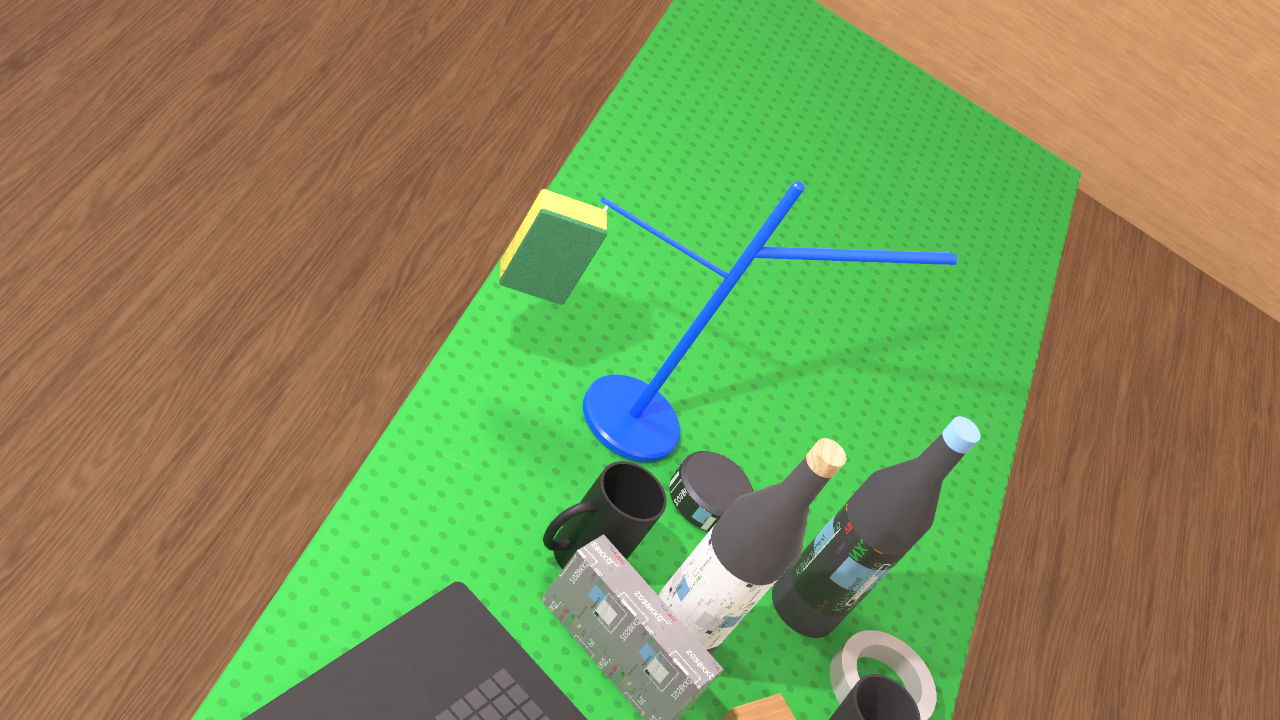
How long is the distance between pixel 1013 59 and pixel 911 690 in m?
2.855

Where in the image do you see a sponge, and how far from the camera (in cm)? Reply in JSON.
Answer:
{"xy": [553, 247], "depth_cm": 173.2}

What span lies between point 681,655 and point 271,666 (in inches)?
14.30

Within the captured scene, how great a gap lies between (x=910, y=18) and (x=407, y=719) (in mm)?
3236

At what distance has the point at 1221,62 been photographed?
14.075 feet

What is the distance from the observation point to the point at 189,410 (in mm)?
2883

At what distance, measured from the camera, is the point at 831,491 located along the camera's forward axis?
2.032 meters

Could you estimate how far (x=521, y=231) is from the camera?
174.5 centimetres

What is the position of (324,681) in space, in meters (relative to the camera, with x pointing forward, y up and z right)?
(1.565, -0.272, -0.267)

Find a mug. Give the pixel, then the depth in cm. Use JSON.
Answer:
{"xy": [604, 517], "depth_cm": 172.3}

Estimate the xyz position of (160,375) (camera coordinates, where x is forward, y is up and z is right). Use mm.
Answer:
(2902, -24, -751)

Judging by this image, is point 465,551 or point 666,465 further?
point 666,465

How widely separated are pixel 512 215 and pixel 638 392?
161.6 centimetres

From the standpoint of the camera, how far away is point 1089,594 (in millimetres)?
3590

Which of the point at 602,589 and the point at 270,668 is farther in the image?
the point at 602,589

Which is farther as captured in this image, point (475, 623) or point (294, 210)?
point (294, 210)

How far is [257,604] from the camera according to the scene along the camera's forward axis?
270.8 cm

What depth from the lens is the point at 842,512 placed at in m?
1.800

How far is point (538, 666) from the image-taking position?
5.505ft
